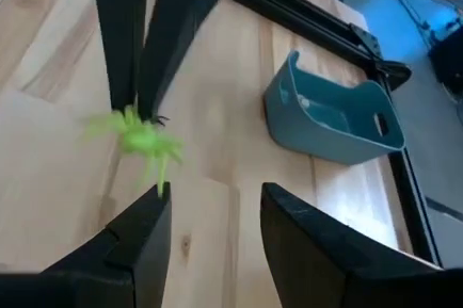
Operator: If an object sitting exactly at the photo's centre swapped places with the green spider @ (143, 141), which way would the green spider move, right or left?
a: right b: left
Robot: a
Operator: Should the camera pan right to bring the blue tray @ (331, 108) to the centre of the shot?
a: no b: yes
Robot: b
